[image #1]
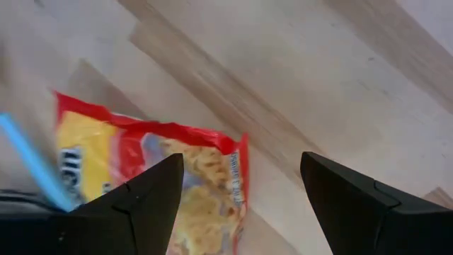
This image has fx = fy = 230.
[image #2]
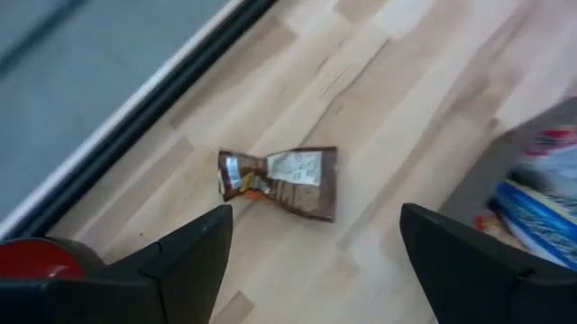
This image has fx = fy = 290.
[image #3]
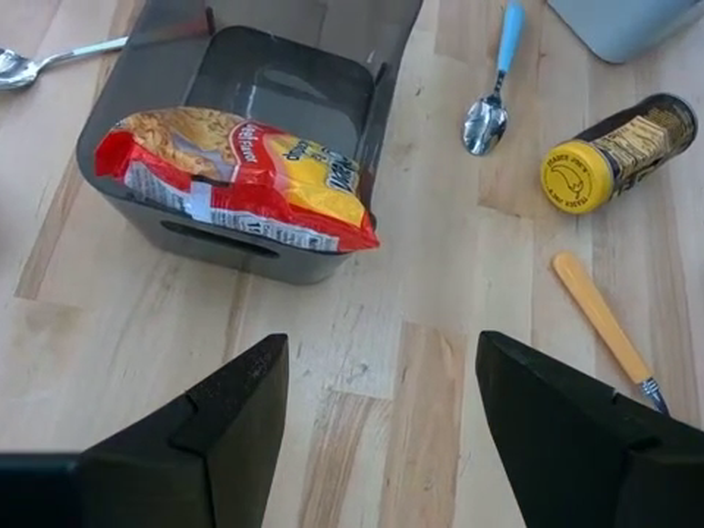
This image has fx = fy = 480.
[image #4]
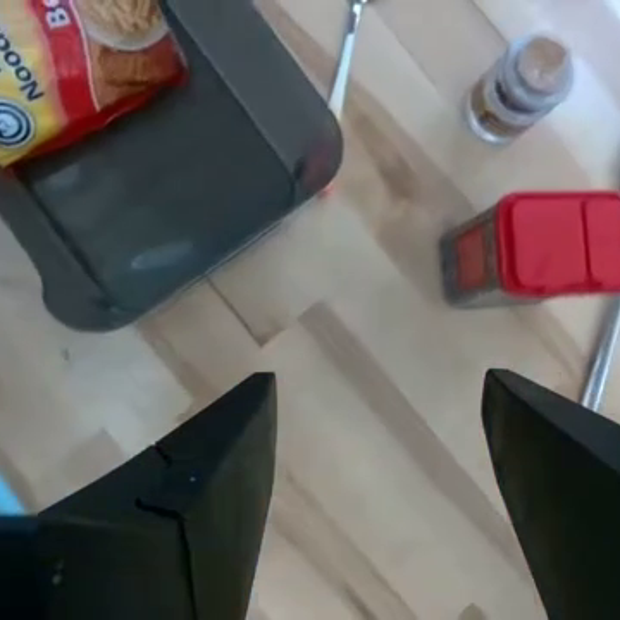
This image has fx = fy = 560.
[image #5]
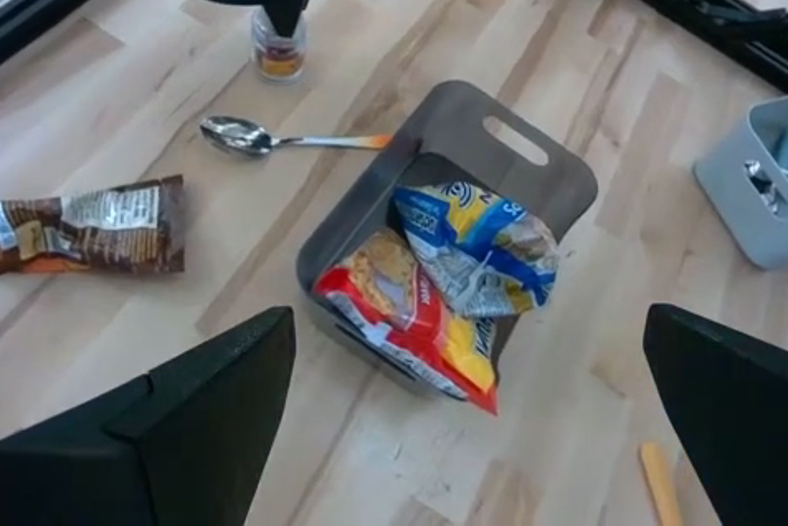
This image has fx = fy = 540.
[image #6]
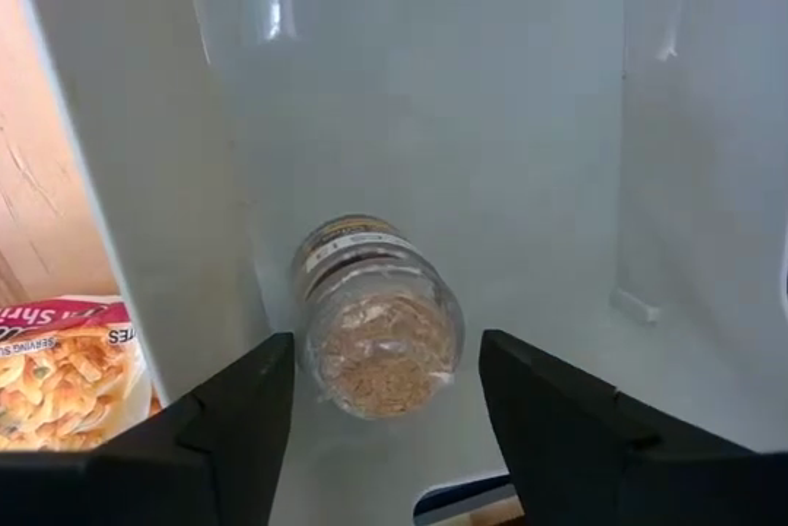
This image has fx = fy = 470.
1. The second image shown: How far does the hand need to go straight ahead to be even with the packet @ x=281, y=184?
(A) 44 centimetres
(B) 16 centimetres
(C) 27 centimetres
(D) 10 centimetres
(B) 16 centimetres
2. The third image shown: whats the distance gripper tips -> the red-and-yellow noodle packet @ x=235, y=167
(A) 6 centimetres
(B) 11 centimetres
(B) 11 centimetres
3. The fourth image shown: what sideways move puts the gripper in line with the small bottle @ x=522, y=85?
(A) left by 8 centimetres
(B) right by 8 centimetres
(B) right by 8 centimetres
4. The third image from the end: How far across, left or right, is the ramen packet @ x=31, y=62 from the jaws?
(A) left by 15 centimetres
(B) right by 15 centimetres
(A) left by 15 centimetres
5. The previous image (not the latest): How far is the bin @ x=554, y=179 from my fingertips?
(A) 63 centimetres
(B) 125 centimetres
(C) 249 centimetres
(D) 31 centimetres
(D) 31 centimetres
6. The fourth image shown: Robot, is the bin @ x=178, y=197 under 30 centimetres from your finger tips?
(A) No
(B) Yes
(B) Yes
